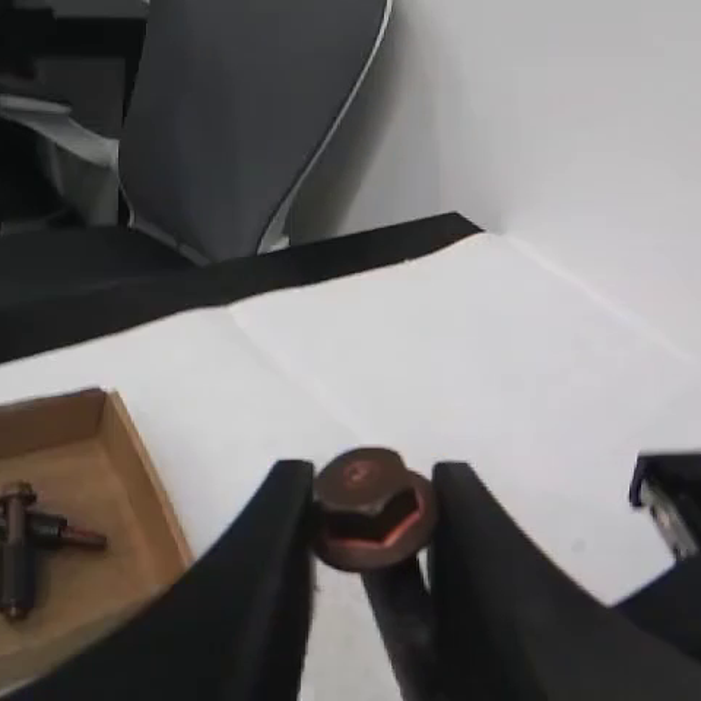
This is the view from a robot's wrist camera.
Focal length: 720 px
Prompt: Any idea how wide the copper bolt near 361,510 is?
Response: 0.6 inches.

